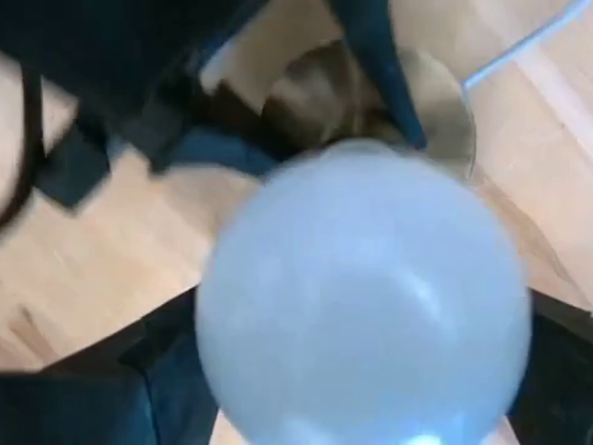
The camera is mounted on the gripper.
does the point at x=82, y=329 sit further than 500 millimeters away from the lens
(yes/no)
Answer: no
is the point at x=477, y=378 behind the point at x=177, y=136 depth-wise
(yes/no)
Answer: no
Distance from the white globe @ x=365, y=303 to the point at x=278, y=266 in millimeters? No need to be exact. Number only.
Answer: 15
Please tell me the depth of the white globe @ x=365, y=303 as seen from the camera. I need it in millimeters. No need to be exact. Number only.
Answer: 62
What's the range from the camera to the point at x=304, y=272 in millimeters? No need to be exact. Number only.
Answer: 64
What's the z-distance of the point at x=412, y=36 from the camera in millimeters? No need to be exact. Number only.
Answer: 175
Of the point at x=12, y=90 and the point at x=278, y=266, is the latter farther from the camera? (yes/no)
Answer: no
